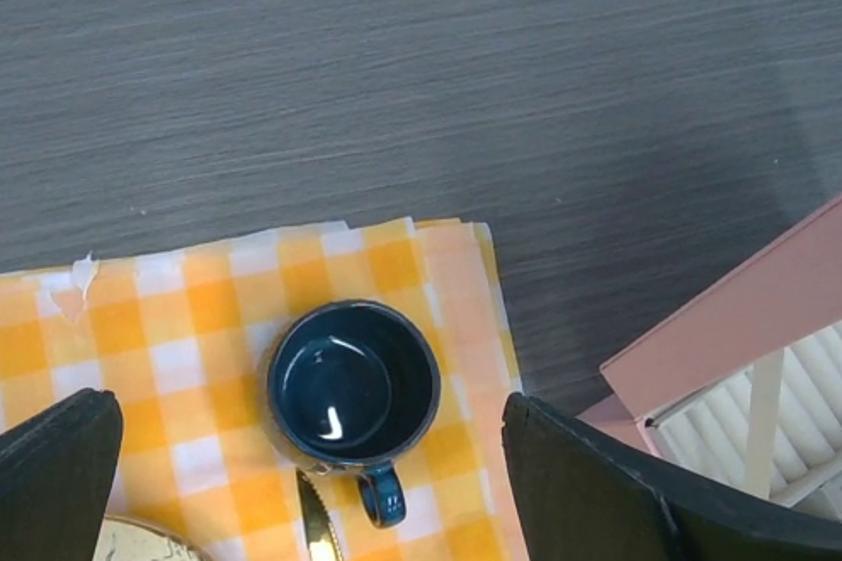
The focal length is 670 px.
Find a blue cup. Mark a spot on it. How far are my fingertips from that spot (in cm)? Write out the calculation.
Where the fingertips would meet: pixel (309, 407), depth ≈ 14.9 cm
Blue cup: pixel (351, 373), depth ≈ 35.1 cm
Forward = object depth - fingertip depth = 35.1 - 14.9 = 20.2 cm
Right of the fingertips ≈ 1.7 cm
Down from the fingertips ≈ 0.7 cm
Total distance = √(forward² + right² + down²) = √(20.2² + 1.7² + 0.7²) = 20.3 cm
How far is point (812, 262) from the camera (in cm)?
17.8
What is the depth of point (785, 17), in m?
0.445
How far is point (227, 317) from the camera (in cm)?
35.1
